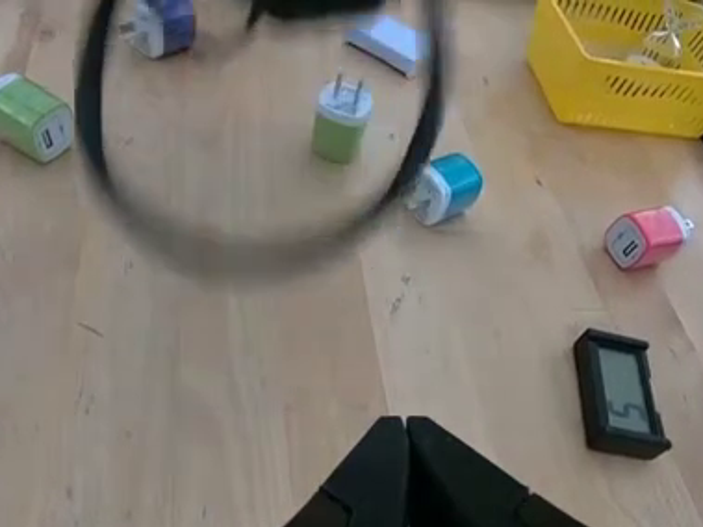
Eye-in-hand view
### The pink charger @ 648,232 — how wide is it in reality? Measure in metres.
Roughly 0.031 metres.

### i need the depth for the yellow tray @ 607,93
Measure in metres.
Roughly 0.422 metres.

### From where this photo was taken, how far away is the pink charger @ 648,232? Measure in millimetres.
Roughly 344 millimetres.

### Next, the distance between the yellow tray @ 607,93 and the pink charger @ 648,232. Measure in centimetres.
Roughly 13.7 centimetres.

